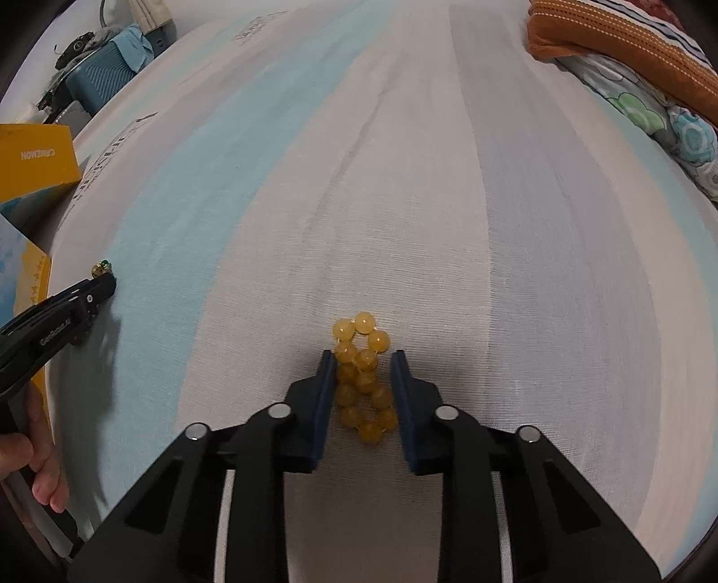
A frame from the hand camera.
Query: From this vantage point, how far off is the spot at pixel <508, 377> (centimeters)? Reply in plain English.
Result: The distance from the camera to the spot at pixel <508, 377> is 11.3 centimeters.
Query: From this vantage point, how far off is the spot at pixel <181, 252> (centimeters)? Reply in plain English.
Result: The distance from the camera to the spot at pixel <181, 252> is 15.1 centimeters.
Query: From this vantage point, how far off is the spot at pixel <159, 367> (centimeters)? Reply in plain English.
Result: The distance from the camera to the spot at pixel <159, 367> is 11.9 centimeters.
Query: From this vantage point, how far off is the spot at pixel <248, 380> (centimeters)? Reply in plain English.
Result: The distance from the camera to the spot at pixel <248, 380> is 11.7 centimeters.
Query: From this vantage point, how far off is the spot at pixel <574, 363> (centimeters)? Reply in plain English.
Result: The distance from the camera to the spot at pixel <574, 363> is 11.2 centimeters.
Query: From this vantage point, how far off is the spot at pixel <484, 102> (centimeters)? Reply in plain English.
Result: The distance from the camera to the spot at pixel <484, 102> is 22.4 centimeters.
